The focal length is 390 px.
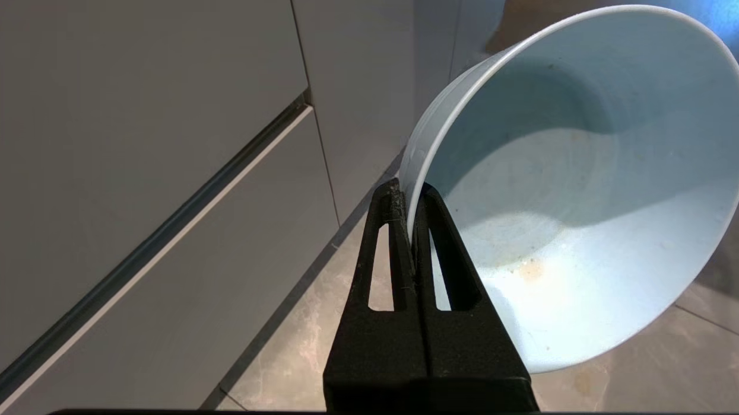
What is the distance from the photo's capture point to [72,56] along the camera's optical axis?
0.848 feet

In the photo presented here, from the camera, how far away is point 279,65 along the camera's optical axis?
429 millimetres

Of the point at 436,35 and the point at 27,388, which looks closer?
the point at 27,388

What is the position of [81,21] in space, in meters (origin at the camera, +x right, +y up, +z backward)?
(-0.190, 0.122, -0.255)

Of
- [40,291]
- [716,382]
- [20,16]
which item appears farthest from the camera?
[716,382]

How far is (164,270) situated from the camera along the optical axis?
1.336ft

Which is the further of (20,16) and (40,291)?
(40,291)

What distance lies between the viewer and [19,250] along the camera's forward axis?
0.922ft

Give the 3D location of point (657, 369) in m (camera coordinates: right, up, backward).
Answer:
(0.528, -0.297, -0.699)

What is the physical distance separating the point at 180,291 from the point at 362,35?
406 millimetres

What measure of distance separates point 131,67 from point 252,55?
4.88 inches

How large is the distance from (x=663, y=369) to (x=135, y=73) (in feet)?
3.004

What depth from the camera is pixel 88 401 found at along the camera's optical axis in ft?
1.277

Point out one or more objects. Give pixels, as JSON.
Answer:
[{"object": "dish", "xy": [586, 189]}]

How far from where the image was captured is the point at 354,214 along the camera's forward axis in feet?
2.944

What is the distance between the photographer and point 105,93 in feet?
0.941

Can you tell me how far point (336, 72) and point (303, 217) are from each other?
0.755 feet

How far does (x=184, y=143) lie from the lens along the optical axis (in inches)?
14.35
